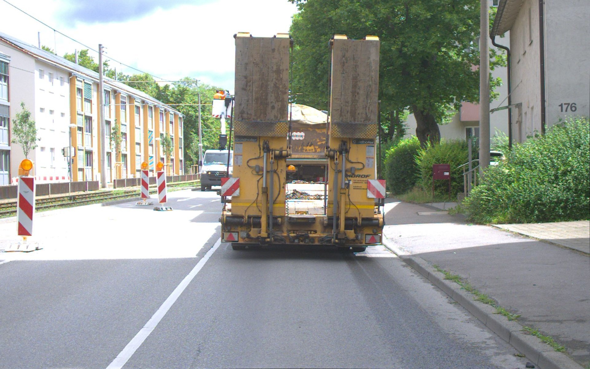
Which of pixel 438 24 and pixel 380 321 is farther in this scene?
pixel 438 24

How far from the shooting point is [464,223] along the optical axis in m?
23.6

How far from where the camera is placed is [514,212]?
22172 mm

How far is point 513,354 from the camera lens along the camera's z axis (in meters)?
8.57

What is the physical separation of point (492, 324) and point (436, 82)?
98.3ft

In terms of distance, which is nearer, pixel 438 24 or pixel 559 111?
pixel 559 111

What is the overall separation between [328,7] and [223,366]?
30.3 meters

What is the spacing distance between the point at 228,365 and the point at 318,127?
19142 mm

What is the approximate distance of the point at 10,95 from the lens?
2453 inches

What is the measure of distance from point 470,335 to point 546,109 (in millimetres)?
18656

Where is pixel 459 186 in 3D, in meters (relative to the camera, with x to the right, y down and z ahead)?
(5.51, 0.19, 34.93)

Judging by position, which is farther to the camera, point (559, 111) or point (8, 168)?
point (8, 168)

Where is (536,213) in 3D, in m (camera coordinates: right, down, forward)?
(5.12, 0.68, 22.12)

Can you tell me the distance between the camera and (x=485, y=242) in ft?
60.2

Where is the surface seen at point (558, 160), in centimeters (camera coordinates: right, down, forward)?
(569, -44, 2256)

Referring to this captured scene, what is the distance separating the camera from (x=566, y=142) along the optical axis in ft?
75.2

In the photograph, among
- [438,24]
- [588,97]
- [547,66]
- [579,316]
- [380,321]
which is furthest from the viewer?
[438,24]

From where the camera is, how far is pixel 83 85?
79365mm

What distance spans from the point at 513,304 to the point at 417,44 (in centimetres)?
2665

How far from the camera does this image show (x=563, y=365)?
25.0 feet

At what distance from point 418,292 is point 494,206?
34.5 ft

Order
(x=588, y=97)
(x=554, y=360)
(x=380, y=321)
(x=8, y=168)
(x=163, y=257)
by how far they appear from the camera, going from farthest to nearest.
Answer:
(x=8, y=168) → (x=588, y=97) → (x=163, y=257) → (x=380, y=321) → (x=554, y=360)

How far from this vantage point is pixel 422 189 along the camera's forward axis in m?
37.3
